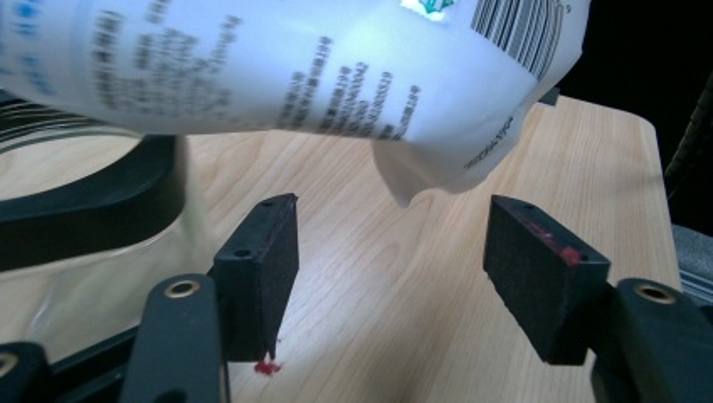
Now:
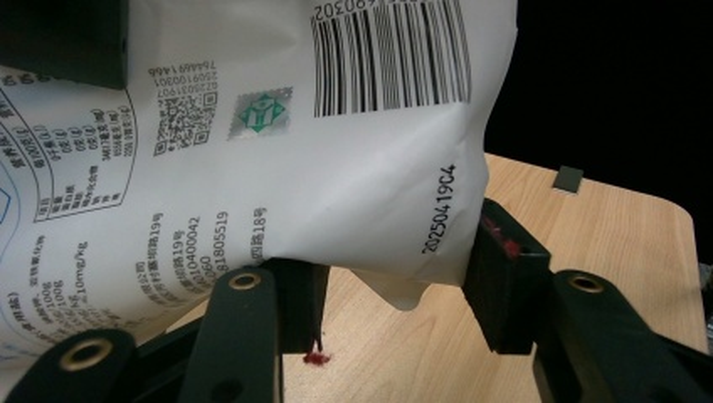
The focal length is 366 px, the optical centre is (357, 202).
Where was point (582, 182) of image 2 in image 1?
[559, 97]
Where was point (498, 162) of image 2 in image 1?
hidden
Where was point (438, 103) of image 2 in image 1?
moved
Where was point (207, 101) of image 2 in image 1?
out of view
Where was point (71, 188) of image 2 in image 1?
out of view
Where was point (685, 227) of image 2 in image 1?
[649, 135]
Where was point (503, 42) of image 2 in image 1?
moved
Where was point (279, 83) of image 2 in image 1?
out of view
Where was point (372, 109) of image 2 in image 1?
moved
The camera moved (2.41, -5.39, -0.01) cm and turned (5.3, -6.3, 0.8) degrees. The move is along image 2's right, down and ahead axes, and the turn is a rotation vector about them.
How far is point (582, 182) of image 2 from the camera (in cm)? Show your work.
In image 1: (559, 97)
Lens distortion: small
Without the rotation = (559, 97) rotated by (-5.3, 6.3, -0.8) degrees = (608, 124)
Shift in y = 124 - 182 = -58 px
Pixels from centre = 124 - 202 = -78 px
Depth = (focal length * move down - pixels from centre * move ahead) / shift = (366 * (-5.39) - (-78) * (-0.01)) / (-58) = (-1972.74 - 0.78) / (-58) = -1973.52 / (-58) = 34.0 cm
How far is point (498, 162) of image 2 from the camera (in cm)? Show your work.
In image 1: hidden, so can't triangulate
Estimated depth: about 37.6 cm
